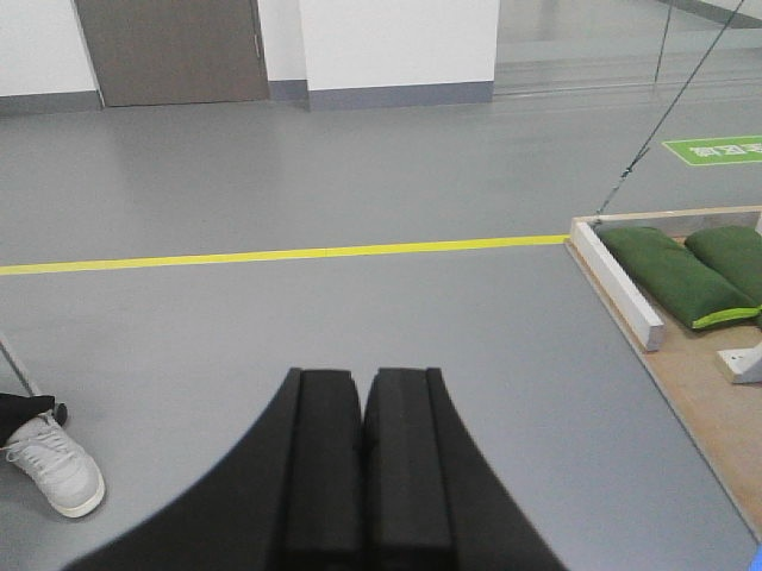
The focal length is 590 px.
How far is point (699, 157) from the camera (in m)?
2.341
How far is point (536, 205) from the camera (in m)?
2.060
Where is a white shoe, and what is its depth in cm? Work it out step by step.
Position in the image: (64, 472)
Edge pixels: (20, 427), (97, 506)
Apparent span = √((97 - 20)² + (506 - 427)²) = 110 px
Physical span ≈ 21.1 cm
Depth = focal length · physical span / apparent span = 590 · 21.1 / 110 = 113.2 cm
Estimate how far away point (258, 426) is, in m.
0.115
